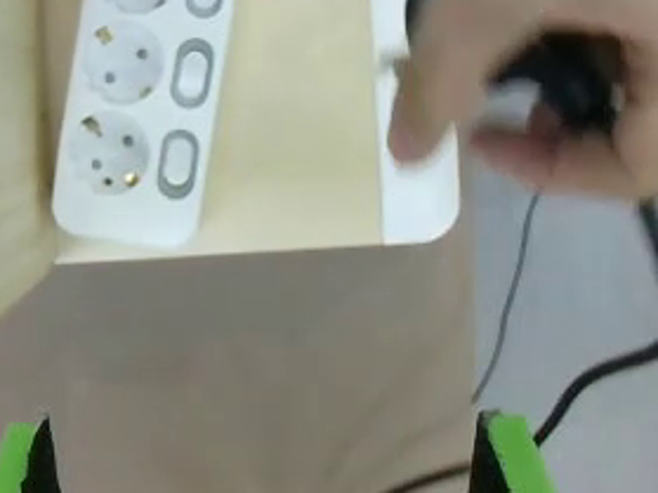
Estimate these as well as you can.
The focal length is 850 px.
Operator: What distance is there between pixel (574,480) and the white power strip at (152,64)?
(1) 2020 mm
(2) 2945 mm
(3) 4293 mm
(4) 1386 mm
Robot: (4)
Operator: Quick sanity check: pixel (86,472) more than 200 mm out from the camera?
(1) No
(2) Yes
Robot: (2)
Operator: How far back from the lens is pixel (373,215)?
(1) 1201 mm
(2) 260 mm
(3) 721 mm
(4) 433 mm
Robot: (4)
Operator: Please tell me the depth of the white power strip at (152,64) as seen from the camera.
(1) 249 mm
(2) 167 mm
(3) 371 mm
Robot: (3)
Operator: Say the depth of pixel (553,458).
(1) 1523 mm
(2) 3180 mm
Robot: (1)
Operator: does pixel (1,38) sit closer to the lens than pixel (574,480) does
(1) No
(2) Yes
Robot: (2)
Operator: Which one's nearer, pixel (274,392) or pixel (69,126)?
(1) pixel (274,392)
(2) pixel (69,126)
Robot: (2)
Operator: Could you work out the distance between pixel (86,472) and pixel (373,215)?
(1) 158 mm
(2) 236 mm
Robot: (2)
